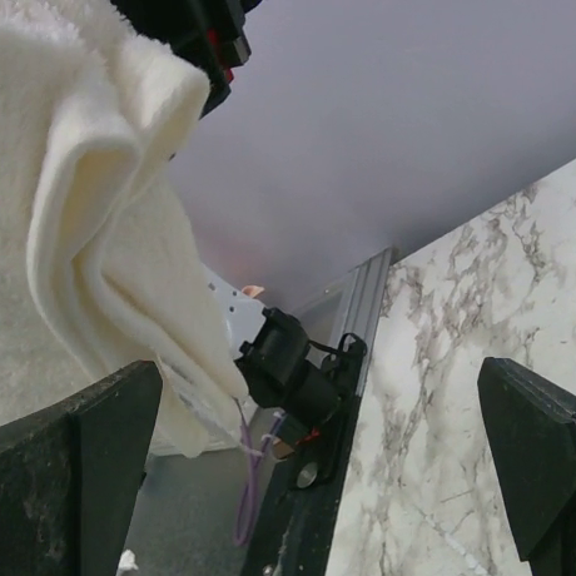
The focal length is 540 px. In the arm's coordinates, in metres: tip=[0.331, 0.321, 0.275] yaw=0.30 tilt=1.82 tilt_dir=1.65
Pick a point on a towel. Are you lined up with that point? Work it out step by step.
Towel: pixel (8, 113)
Where the gripper would land if lowered straight down: (320, 366)
Gap right in the image: about -0.004 m
Gap up in the image: about -0.003 m
Image right, in the arm's axes = (cos(yaw), sin(yaw)) = (cos(0.30), sin(0.30)) = (0.955, 0.296)
Image up, in the arm's axes = (-sin(yaw), cos(yaw)) = (-0.296, 0.955)
Move = gap right * image right + gap up * image up = -0.004 * (0.955, 0.296) + (-0.003) * (-0.296, 0.955) = (-0.003, -0.004) m
New position = tip + move = (0.331, 0.321) + (-0.003, -0.004) = (0.328, 0.317) m
Length of the move = sqrt((-0.003)^2 + (-0.004)^2) = 0.005 m
Lined up (within 0.02 m)? 0.005 < 0.02, so yes
